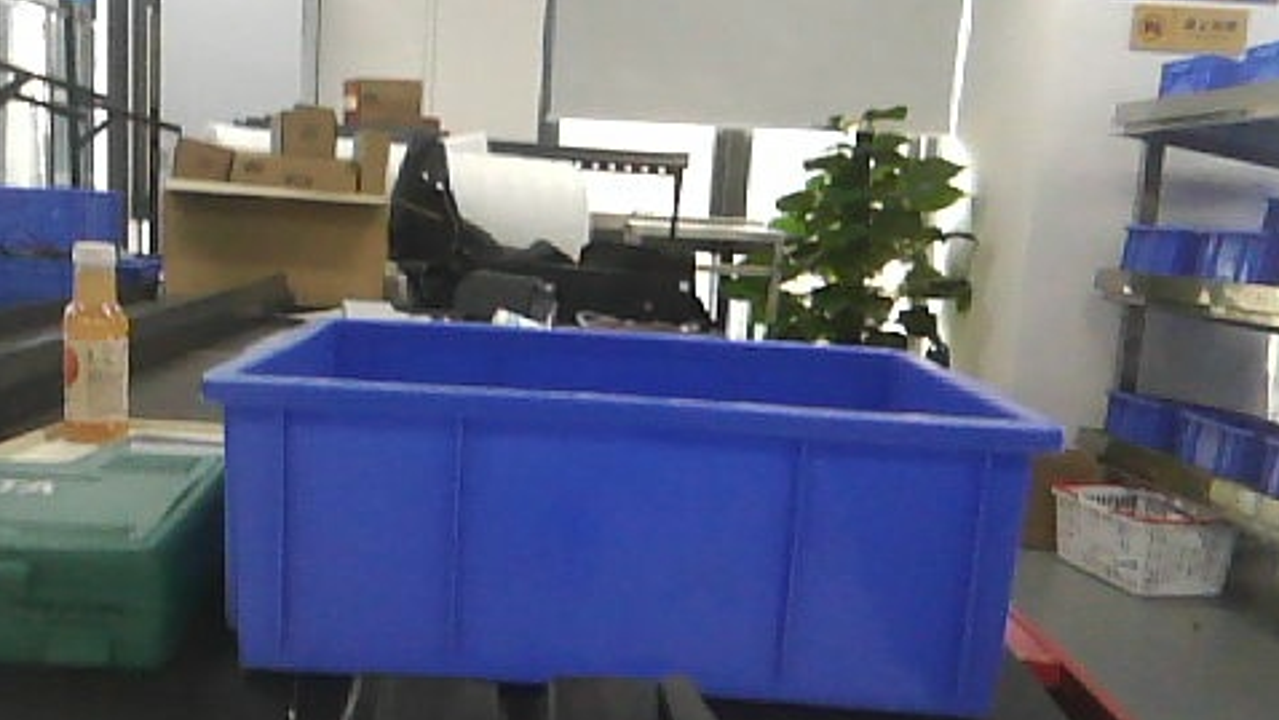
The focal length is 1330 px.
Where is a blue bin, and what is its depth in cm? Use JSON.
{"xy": [520, 507], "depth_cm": 74.7}
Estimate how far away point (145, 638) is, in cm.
76.5
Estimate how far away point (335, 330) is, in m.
1.046
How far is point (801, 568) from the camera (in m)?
0.745
